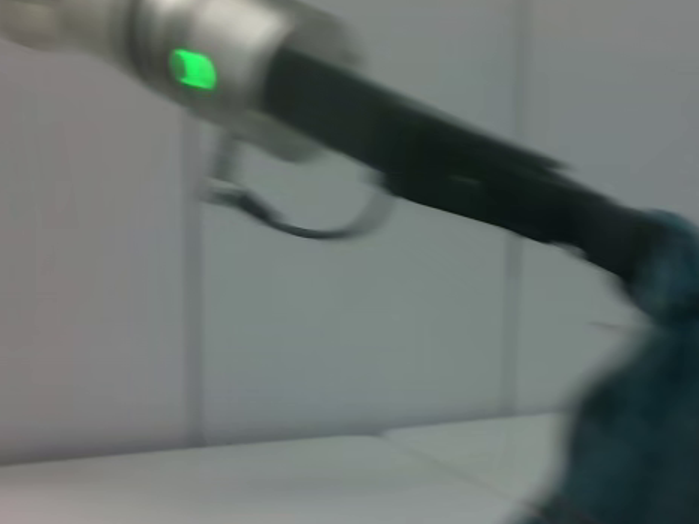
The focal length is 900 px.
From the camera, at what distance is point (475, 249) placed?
1001 millimetres

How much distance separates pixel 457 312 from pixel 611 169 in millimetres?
254

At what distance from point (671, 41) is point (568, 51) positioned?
149 mm

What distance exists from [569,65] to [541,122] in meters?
0.071

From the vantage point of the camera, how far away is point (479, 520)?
2.325 ft

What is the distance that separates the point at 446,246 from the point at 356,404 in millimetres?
198

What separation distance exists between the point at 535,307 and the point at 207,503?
1.546ft

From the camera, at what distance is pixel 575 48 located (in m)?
1.013

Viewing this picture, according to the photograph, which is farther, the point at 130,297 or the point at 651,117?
the point at 651,117

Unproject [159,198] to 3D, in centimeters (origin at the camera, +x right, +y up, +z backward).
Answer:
(-17.5, 5.8, -85.5)

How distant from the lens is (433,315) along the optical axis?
3.241 feet

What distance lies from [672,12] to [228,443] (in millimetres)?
704

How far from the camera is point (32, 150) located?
2.651 feet

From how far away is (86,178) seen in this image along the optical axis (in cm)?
82.8

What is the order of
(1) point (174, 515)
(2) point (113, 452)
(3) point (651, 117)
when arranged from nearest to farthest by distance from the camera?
(1) point (174, 515)
(2) point (113, 452)
(3) point (651, 117)

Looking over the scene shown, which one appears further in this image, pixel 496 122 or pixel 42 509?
pixel 496 122

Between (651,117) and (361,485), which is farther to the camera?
(651,117)

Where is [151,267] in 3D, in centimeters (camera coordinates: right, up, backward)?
(-18.3, -0.5, -85.9)

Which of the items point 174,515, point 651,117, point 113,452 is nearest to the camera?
point 174,515

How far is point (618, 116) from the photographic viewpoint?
1051 millimetres

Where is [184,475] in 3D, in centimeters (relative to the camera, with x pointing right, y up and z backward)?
(-14.6, -19.0, -81.1)

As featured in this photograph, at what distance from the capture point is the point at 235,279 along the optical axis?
35.12 inches

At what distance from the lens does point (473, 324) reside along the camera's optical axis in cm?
101.0
